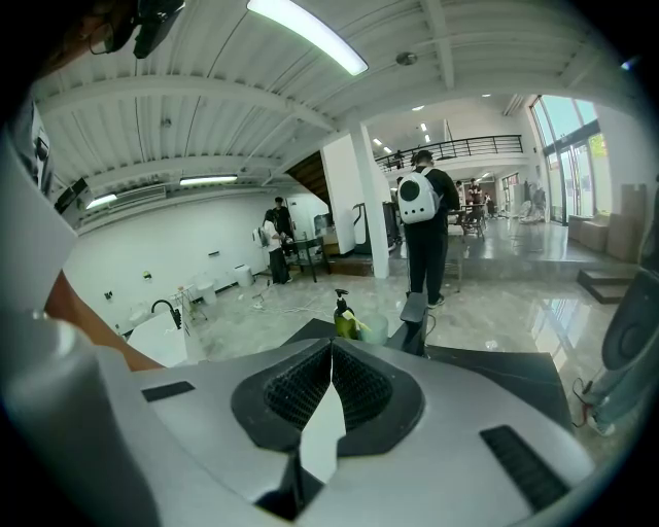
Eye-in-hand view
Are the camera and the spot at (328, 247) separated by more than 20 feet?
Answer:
No
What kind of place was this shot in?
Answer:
A big, bright indoor hall with white walls and a shiny tiled floor.
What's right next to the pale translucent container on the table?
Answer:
A green bottle with a black pump.
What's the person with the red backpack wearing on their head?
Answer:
A dark cap, but the backpack is white.
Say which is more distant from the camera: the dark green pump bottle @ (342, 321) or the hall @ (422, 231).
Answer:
The hall
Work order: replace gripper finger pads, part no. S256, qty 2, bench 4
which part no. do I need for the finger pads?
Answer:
S256
